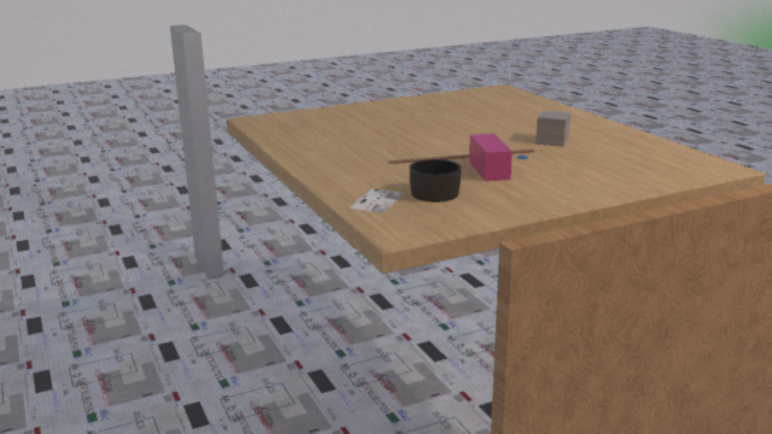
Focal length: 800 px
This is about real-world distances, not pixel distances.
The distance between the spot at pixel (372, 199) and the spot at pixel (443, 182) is 107 mm.
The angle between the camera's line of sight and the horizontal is 22 degrees.
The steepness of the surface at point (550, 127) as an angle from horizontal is 90 degrees.
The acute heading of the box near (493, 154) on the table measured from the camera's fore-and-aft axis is 8 degrees.
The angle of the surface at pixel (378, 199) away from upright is 90 degrees.
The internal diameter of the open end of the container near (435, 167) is 68 mm.
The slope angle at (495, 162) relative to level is 90 degrees.
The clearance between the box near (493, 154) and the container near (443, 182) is 58 mm.
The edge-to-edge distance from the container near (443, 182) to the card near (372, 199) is 10 mm.
